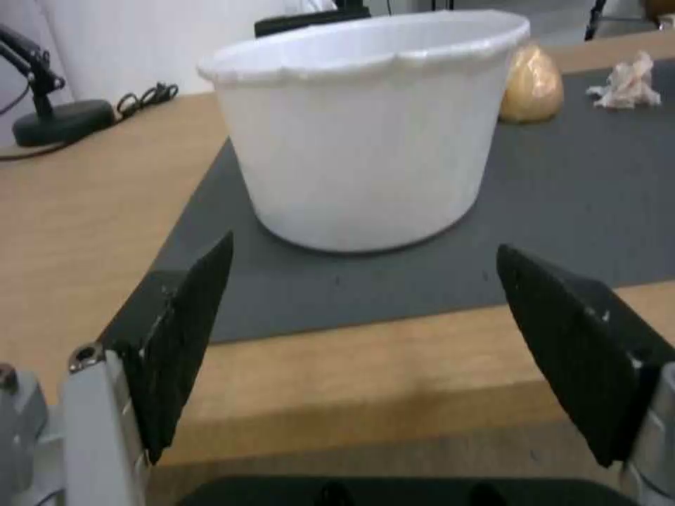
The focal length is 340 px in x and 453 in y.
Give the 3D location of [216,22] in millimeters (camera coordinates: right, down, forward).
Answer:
(-249, -358, 697)

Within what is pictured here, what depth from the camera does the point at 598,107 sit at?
391 mm

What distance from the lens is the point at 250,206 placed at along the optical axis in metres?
0.30

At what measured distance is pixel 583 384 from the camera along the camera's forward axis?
0.09m

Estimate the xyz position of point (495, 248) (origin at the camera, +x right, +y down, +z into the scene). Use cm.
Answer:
(10.3, -0.3, 22.2)

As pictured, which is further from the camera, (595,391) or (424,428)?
(424,428)

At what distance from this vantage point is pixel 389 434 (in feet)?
0.55

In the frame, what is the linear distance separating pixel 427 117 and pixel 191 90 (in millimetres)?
701

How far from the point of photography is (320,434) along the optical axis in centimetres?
16.6

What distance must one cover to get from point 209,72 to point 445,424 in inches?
7.74

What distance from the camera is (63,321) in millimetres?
219

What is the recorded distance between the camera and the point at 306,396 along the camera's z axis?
0.535ft

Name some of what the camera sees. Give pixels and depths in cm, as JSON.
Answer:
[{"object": "bowl", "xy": [366, 133], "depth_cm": 18.2}]

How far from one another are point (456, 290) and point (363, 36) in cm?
24.1

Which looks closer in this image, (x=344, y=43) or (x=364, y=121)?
(x=364, y=121)

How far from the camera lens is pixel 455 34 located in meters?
0.30

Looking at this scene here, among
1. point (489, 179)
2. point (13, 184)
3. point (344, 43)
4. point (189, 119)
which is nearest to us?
point (489, 179)

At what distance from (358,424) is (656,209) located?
0.24 metres
